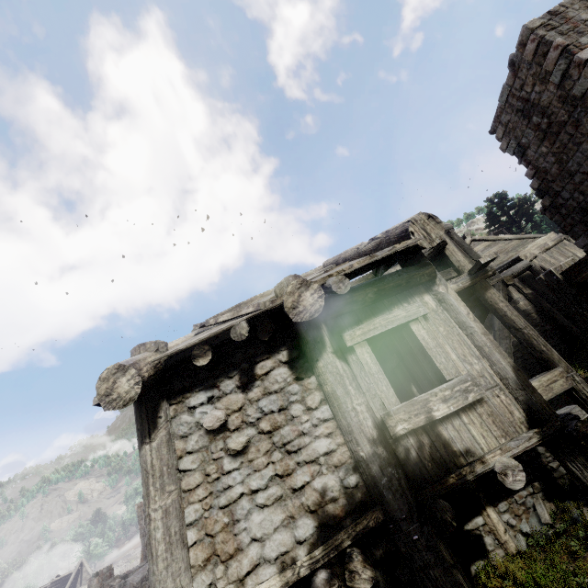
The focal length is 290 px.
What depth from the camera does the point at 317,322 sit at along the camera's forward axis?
4.39 metres

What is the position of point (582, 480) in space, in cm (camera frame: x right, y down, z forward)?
(337, 217, 343)

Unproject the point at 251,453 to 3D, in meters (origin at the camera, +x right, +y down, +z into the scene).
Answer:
(-0.55, 2.06, 3.80)

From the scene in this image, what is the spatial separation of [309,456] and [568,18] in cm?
1450

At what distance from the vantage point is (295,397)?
4.08 meters

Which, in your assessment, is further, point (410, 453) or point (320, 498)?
point (410, 453)

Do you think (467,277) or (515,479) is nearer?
(515,479)

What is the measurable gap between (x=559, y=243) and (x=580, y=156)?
34.4ft

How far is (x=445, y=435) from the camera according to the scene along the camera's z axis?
376 cm

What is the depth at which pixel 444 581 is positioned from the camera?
2.92 m

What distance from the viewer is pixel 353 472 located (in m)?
3.56

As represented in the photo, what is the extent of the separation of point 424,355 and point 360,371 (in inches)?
39.8

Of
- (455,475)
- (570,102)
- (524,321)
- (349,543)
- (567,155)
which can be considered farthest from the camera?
(567,155)

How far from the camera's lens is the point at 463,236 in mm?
19172

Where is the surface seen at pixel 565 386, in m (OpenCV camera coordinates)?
(5.56, 1.89, 6.02)

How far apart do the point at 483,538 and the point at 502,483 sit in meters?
5.31

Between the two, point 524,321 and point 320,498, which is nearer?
point 320,498

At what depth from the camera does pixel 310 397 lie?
4.05 metres

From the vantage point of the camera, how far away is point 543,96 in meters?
10.2

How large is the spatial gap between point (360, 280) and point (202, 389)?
972 cm

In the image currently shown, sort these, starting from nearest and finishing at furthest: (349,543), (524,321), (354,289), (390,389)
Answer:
(349,543), (390,389), (354,289), (524,321)

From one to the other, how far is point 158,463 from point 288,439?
5.43 ft

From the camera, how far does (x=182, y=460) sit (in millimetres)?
3844
